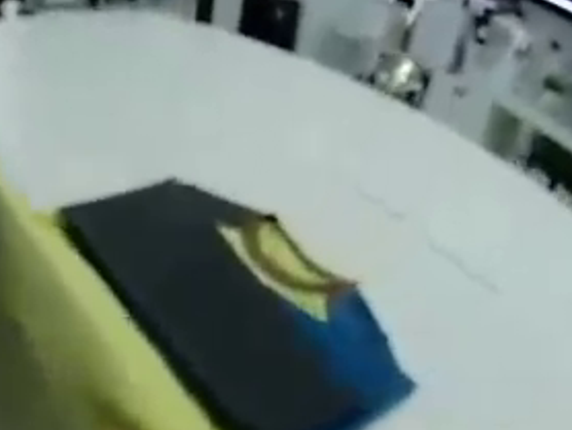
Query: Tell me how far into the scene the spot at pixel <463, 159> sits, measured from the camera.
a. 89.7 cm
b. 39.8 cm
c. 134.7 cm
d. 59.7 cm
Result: a. 89.7 cm
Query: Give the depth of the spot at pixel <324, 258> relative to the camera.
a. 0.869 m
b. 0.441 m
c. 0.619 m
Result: b. 0.441 m
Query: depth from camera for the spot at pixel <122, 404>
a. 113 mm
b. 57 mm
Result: a. 113 mm
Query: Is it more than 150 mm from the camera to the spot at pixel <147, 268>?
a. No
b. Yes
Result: b. Yes
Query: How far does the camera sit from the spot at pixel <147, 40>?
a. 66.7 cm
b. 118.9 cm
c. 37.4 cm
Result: b. 118.9 cm
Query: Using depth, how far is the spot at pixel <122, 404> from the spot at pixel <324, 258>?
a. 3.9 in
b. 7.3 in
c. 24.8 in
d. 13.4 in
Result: d. 13.4 in
